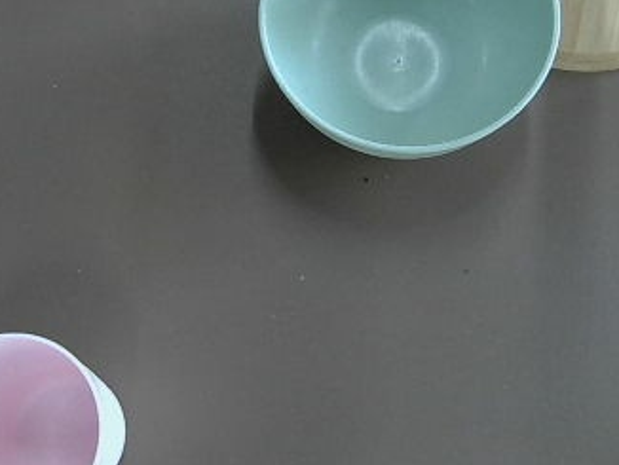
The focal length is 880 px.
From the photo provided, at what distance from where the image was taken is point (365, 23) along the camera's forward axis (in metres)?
0.442

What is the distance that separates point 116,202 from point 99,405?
0.127 metres

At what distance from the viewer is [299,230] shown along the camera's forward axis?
0.430 m

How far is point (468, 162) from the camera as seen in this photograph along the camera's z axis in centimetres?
43.6

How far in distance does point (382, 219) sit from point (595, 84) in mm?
127

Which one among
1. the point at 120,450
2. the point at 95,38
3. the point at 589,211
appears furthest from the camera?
the point at 95,38

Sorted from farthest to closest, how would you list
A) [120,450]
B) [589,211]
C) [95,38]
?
[95,38] > [589,211] > [120,450]

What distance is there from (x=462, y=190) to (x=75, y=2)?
227 mm

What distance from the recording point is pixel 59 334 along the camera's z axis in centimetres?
42.2

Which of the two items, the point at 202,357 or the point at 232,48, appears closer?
the point at 202,357

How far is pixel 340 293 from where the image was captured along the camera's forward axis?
42.3 centimetres

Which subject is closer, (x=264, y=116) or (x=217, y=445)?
(x=217, y=445)

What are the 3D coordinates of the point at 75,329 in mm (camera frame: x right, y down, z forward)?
(-113, 47, 422)

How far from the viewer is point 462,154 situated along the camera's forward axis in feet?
1.435

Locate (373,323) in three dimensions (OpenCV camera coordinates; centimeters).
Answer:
(3.0, 4.3, 41.9)

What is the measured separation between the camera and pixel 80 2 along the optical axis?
1.515 feet

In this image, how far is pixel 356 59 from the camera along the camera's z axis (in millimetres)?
440

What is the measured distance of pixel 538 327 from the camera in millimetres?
417

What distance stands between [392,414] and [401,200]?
10.2cm

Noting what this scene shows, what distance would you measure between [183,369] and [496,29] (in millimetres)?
220

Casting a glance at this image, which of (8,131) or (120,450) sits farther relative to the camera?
(8,131)

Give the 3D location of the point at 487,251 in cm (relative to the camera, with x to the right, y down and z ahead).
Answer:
(8.5, 0.9, 42.6)

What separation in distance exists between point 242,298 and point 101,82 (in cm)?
13.7
